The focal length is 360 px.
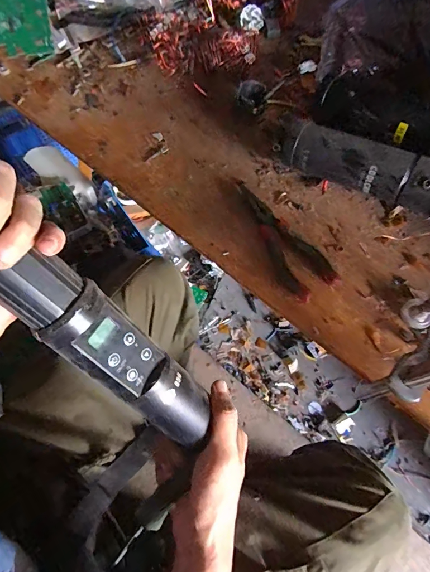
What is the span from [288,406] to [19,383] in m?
0.750

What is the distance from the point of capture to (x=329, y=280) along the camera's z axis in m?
0.371

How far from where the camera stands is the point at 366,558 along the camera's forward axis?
406mm

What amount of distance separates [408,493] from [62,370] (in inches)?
37.30

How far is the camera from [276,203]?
418 millimetres

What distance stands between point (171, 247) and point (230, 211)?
842 mm

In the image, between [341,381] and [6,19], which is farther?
[341,381]

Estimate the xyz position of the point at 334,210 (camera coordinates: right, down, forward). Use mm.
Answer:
(138, -87, 411)

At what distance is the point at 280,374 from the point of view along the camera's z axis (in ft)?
3.433

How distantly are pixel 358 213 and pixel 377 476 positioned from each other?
1.112 ft

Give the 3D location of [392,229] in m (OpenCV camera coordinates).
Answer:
(0.197, -0.063, 0.396)

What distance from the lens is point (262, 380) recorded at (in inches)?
40.94

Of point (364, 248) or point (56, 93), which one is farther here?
point (56, 93)

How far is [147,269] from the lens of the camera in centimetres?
57.7

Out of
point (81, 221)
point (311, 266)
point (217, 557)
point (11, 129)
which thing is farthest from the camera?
point (11, 129)

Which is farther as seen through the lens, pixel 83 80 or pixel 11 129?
pixel 11 129

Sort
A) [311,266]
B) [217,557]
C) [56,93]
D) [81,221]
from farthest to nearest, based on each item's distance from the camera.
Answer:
1. [81,221]
2. [56,93]
3. [311,266]
4. [217,557]

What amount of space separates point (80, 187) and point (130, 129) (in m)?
0.371

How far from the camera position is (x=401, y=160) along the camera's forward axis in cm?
35.7

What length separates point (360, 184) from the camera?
1.226 ft

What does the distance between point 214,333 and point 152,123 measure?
2.403ft

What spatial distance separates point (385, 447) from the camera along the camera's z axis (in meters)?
0.971

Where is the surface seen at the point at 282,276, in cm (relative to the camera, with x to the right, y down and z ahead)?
(7.1, -1.0, 37.4)
